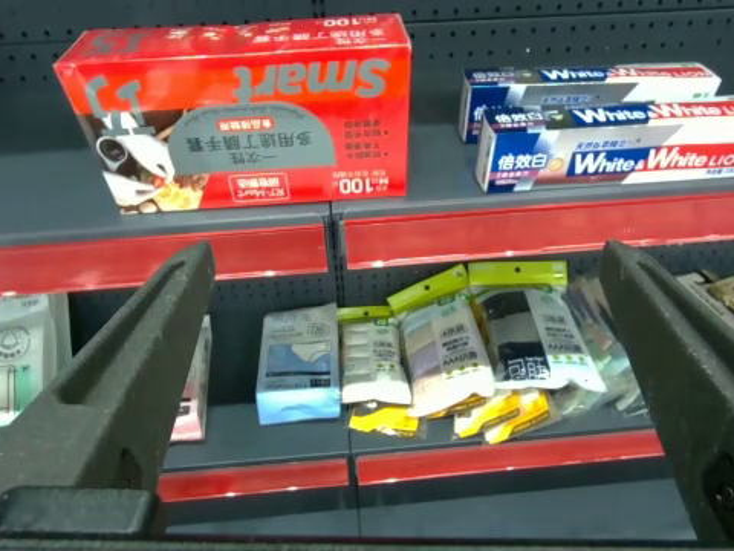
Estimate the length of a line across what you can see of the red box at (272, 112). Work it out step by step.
Actual size: about 23.1 cm
Edge pixels: (81, 123), (406, 105)
Size in pixels = sqrt((406 - 81)^2 + (123 - 105)^2) = 325 px
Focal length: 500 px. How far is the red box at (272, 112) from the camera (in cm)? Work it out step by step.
Distance from the camera = focal length * actual size / size in pixels = 500 * 23.1 / 325 = 35.5 cm
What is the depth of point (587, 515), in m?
0.837
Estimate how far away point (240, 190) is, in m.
0.399
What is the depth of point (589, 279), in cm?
86.0
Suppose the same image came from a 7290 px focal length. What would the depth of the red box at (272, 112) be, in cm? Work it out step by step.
Distance from the camera = focal length * actual size / size in pixels = 7290 * 23.1 / 325 = 518.2 cm
